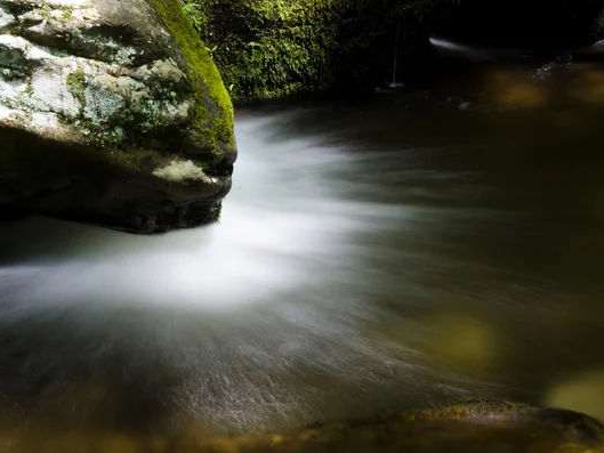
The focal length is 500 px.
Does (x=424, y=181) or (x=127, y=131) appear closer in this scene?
(x=127, y=131)

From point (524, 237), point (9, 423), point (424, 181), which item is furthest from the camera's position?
point (424, 181)

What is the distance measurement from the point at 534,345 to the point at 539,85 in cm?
637

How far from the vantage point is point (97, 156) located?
2840 millimetres

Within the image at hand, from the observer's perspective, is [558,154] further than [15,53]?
Yes

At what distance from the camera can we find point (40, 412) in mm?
2184

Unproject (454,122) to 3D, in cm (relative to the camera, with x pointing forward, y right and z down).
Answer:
(662, 203, -138)

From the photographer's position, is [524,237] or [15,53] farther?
[524,237]

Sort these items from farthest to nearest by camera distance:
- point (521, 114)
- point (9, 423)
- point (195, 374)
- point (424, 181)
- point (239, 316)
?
point (521, 114), point (424, 181), point (239, 316), point (195, 374), point (9, 423)

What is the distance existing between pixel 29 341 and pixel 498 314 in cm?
266

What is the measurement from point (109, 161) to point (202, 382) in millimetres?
1372

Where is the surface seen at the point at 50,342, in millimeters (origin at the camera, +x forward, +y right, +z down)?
(2644, -1335, 619)

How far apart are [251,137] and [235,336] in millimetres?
3861

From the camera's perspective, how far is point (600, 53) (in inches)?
381

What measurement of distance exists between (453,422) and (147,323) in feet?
5.66

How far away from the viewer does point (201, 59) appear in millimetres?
3336

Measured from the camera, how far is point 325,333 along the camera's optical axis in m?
2.85

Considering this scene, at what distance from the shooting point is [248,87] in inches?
280

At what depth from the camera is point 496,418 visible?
2.12 metres

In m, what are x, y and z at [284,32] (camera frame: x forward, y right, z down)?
(6.98, -0.24, -2.72)

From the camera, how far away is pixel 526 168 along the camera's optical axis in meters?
5.22

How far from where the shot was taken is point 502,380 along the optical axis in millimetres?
2443

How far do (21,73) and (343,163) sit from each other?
3566 mm
